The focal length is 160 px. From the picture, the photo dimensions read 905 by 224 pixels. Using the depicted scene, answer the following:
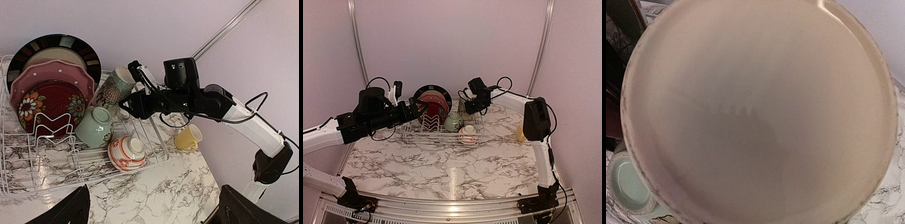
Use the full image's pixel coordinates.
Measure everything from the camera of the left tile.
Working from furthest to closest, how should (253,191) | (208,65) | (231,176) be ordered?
1. (208,65)
2. (231,176)
3. (253,191)

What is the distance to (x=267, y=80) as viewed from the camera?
58.8 centimetres

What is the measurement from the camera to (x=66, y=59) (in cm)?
28.1

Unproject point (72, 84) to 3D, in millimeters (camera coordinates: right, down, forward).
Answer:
(-167, -64, 296)

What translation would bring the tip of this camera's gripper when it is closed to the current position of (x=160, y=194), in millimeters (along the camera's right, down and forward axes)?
(26, 197, 362)

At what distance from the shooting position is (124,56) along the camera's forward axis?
63.6 centimetres

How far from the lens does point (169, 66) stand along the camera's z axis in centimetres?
31.9

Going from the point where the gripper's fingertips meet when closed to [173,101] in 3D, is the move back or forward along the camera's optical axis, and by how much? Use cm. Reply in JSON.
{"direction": "forward", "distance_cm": 26.1}

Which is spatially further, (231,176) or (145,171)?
(231,176)

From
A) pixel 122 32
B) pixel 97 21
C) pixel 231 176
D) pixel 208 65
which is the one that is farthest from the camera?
pixel 208 65

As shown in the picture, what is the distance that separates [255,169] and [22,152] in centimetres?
59.8

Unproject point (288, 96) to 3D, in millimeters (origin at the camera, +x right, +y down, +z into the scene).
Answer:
(607, -82, 523)

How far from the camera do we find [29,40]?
0.363m

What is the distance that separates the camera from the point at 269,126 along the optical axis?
0.313 metres

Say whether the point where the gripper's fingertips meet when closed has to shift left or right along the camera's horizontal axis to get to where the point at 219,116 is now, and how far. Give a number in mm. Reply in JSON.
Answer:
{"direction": "right", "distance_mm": 142}

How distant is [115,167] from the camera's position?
0.414 m

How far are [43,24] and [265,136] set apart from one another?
683mm

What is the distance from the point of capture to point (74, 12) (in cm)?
37.4

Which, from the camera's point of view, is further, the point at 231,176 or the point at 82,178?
the point at 231,176

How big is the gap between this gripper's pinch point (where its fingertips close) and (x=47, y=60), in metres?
0.277

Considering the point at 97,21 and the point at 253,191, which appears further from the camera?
the point at 97,21

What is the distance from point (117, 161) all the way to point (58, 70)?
0.250 m

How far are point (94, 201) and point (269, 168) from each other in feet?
1.427

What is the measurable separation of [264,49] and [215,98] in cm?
56.7

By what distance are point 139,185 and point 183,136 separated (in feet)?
0.921

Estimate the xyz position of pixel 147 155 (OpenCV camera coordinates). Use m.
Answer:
(-0.016, 0.137, 0.523)

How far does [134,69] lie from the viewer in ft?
1.231
